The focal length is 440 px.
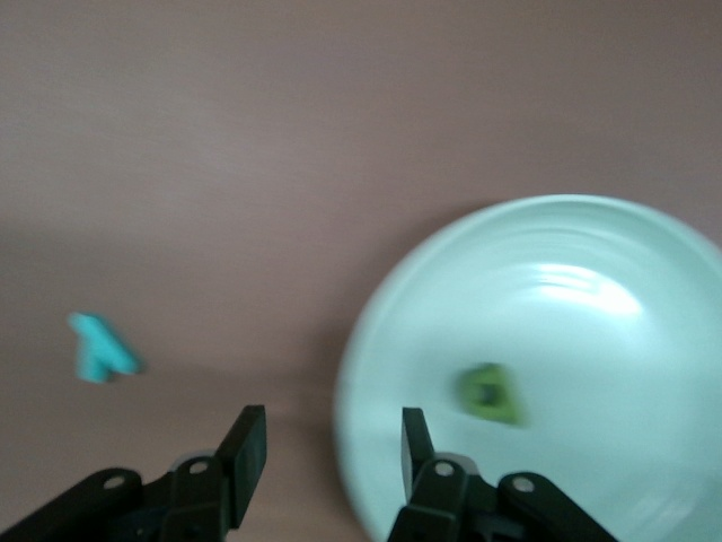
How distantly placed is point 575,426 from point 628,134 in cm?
14.8

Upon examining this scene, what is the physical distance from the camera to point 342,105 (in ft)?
0.701

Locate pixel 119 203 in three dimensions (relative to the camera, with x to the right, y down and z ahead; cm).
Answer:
(-12.1, -3.4, 21.4)

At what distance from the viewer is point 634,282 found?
0.685ft

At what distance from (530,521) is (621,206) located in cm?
15.2

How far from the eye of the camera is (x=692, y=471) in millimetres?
211

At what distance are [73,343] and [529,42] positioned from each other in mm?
272

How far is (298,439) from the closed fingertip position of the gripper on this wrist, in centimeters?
6.5

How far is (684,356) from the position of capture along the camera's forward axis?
210mm

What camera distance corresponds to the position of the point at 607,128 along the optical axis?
217 millimetres

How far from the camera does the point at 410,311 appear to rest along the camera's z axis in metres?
0.203

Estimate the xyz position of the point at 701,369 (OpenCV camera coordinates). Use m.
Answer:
(0.163, 0.047, 0.209)

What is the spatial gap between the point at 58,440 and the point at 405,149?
228 mm

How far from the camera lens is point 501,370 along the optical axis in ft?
0.701

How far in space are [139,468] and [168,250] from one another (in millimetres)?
112

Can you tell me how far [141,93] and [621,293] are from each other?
0.831ft

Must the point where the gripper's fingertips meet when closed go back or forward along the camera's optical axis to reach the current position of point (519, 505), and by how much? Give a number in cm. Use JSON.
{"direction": "back", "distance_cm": 6.4}

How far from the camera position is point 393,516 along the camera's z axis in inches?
8.09

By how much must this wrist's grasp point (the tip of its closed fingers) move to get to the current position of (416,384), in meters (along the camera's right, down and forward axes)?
(0.036, -0.006, 0.047)

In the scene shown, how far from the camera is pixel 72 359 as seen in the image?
8.53 inches

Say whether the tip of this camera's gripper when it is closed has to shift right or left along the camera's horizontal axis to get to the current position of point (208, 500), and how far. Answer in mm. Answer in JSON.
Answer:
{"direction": "left", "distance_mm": 26}

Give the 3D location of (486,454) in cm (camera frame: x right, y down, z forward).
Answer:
(6.1, 9.0, 21.4)
